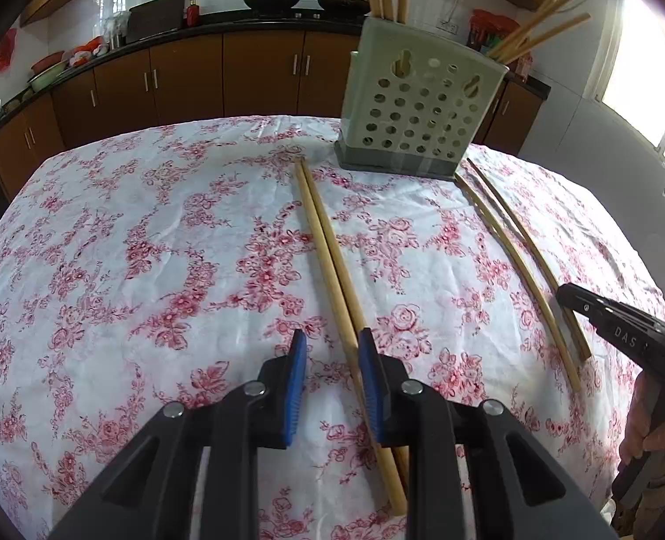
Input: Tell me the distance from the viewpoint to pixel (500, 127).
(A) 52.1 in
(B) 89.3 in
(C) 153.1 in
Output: (A) 52.1 in
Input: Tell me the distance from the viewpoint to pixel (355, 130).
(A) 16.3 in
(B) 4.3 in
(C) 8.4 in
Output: (C) 8.4 in
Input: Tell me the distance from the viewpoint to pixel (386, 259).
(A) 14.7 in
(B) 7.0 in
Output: (B) 7.0 in
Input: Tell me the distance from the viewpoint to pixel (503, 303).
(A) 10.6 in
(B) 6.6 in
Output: (B) 6.6 in
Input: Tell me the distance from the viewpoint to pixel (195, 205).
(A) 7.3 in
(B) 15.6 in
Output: (A) 7.3 in
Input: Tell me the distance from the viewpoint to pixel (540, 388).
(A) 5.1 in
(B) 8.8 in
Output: (A) 5.1 in
